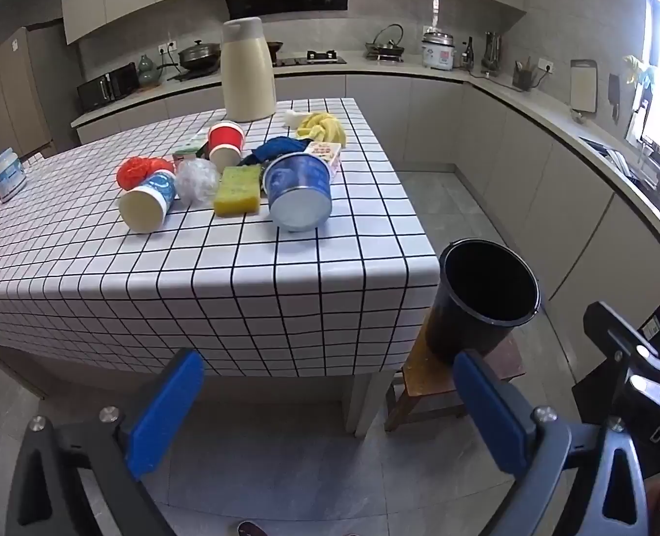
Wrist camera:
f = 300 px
The camera is separated from the point at (x=407, y=167) by 2.07 m.
Looking through the camera, the point at (x=498, y=153) is about 1.45 m away.
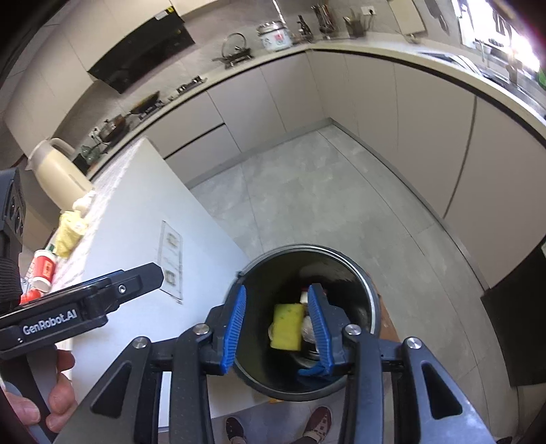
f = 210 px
The camera is separated from the point at (x=433, y=331) by 0.64 m.
Looking through the camera, the point at (x=206, y=154) is about 1.63 m away.
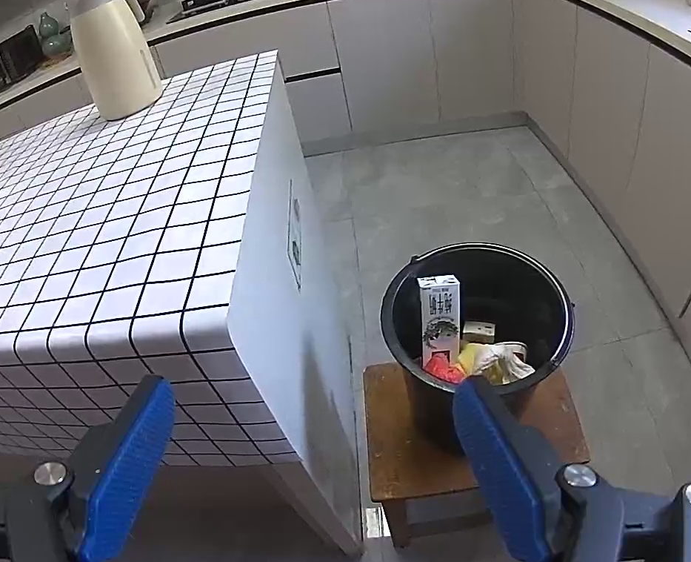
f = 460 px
The camera is separated from the point at (x=597, y=68) by 1.21 m.
Looking through the camera, the point at (x=572, y=118) is about 1.52 m away.
